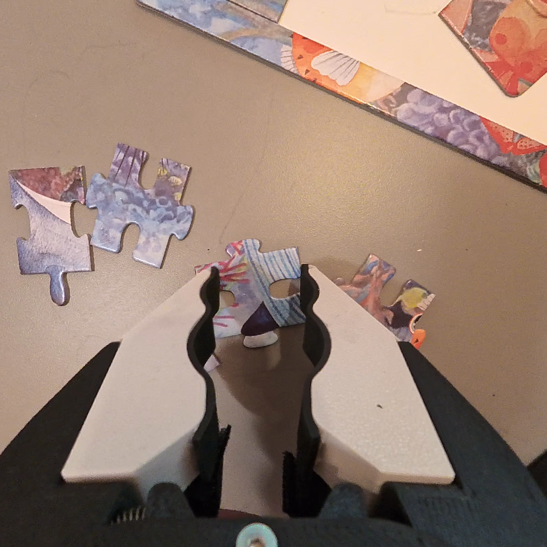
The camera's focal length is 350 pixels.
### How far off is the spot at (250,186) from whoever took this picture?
~15.5 centimetres

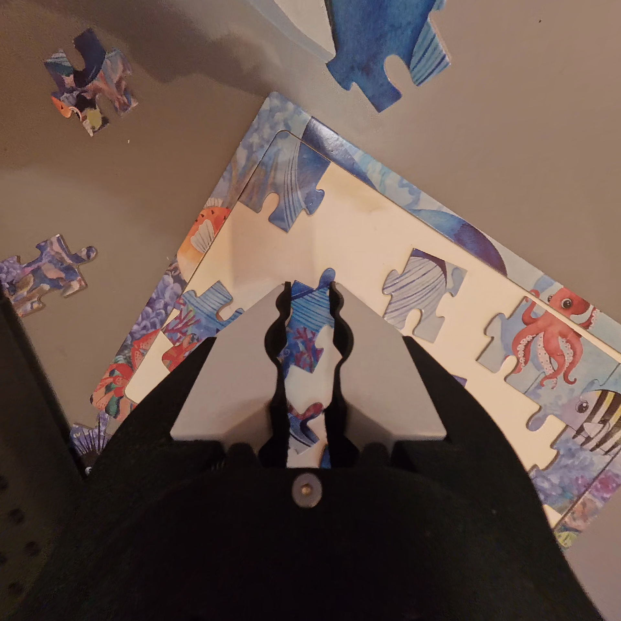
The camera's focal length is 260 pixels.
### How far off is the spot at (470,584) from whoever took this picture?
~3.9 centimetres

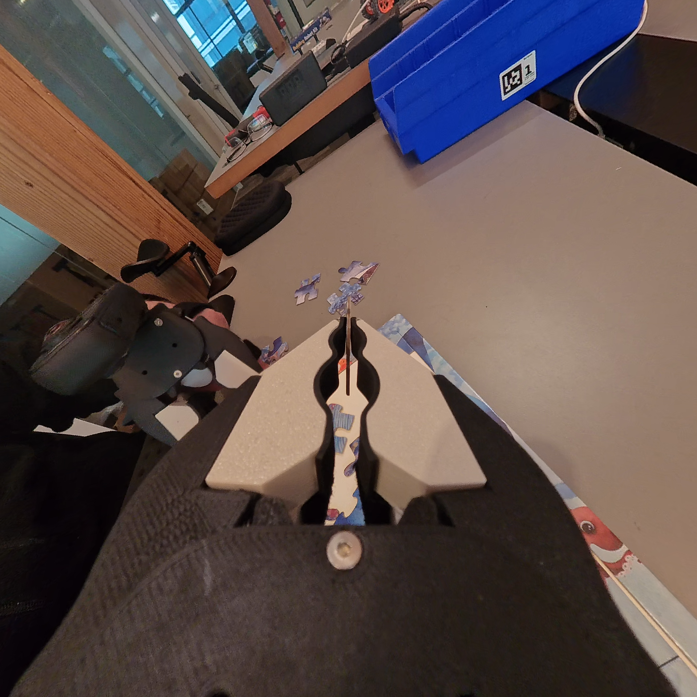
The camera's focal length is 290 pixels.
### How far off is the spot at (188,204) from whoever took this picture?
~334.8 centimetres

